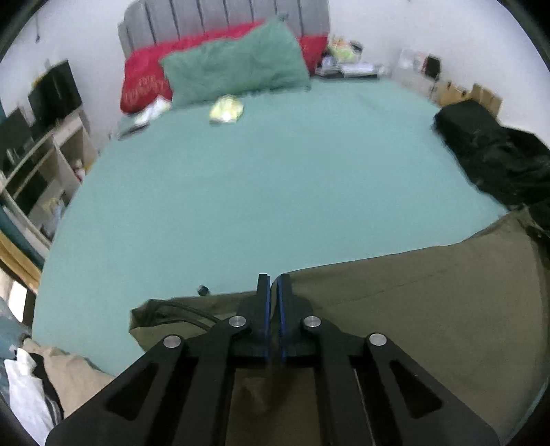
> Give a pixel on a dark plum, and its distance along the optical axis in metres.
No dark plum in view, so I can't say.
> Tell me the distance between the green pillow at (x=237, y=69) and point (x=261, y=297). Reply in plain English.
approx 0.840m
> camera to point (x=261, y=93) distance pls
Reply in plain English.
It's roughly 0.708m from the lens.
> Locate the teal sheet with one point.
(x=240, y=191)
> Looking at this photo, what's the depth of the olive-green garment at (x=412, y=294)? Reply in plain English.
Depth: 0.155m.
